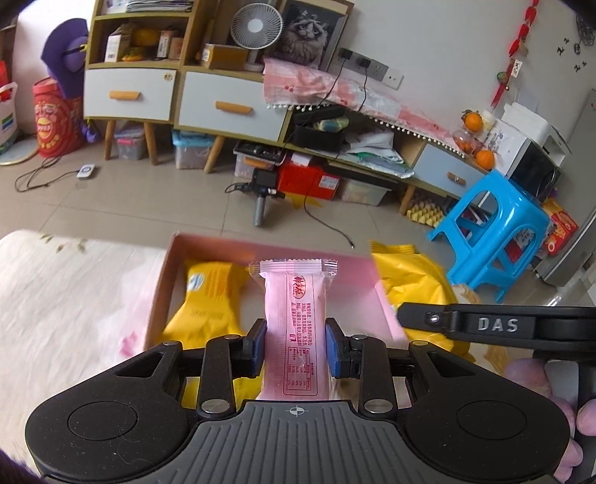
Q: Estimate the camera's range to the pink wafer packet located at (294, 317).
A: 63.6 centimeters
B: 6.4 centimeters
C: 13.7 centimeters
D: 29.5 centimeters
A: C
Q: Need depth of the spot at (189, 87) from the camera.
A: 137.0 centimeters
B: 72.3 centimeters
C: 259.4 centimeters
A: B
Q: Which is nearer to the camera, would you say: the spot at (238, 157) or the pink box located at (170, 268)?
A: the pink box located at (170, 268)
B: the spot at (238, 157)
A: A
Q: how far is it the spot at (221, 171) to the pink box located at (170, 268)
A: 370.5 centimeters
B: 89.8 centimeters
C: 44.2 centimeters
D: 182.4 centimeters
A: B
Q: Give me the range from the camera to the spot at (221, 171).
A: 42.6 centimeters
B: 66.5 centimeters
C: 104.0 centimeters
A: C
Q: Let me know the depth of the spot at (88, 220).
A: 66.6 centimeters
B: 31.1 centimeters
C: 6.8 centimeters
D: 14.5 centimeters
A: A
